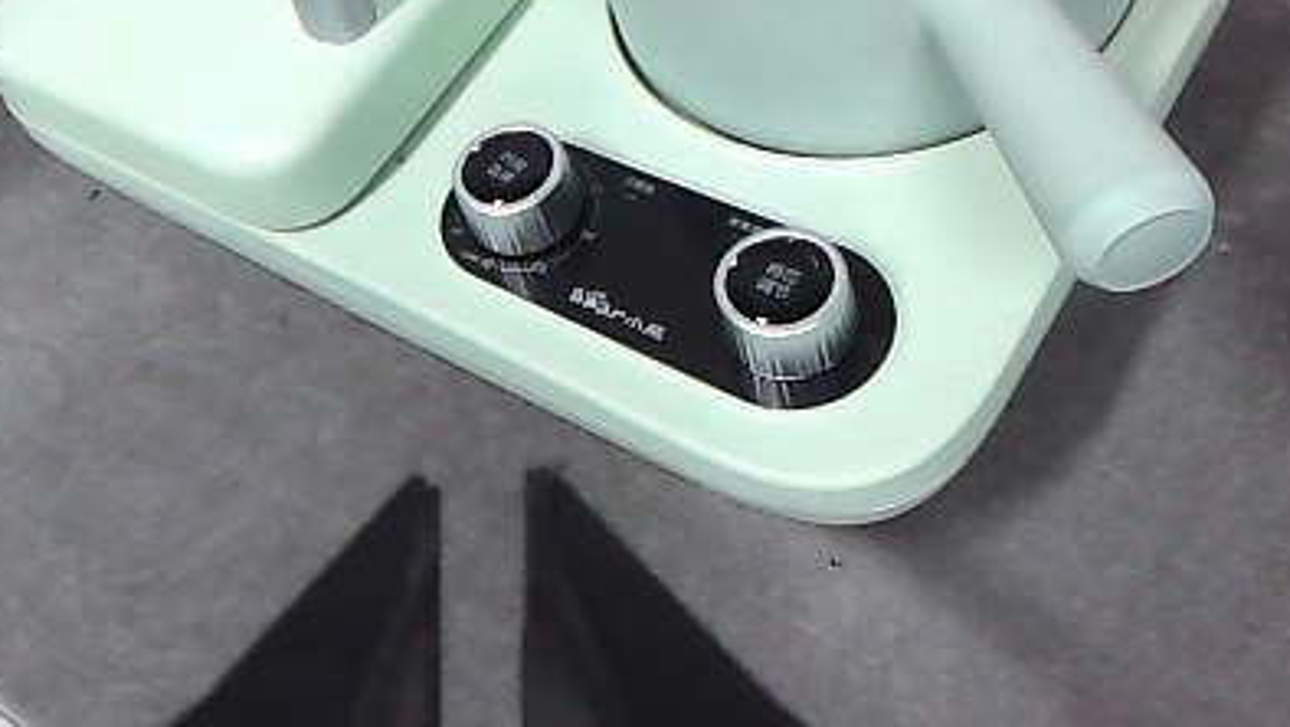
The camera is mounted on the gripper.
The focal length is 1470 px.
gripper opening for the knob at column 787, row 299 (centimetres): 3
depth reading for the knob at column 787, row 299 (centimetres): 36
